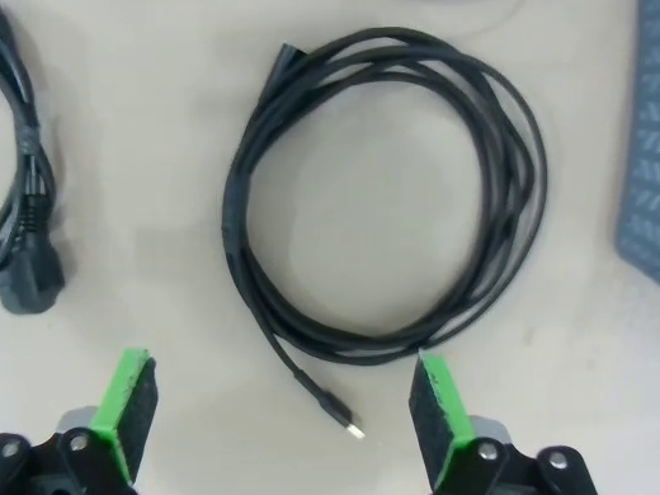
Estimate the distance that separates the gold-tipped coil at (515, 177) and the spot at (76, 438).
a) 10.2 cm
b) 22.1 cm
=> b)
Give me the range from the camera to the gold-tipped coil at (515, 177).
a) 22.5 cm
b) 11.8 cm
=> a)
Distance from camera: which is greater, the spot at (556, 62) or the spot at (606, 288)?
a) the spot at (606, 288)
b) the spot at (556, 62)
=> a)
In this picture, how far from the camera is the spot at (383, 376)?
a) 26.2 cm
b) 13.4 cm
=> a)
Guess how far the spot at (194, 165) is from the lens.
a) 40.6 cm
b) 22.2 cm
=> b)
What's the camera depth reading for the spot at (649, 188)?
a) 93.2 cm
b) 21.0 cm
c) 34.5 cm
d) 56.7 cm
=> b)
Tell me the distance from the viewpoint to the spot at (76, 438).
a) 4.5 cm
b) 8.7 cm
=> b)
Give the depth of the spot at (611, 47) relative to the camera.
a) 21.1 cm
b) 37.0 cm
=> a)
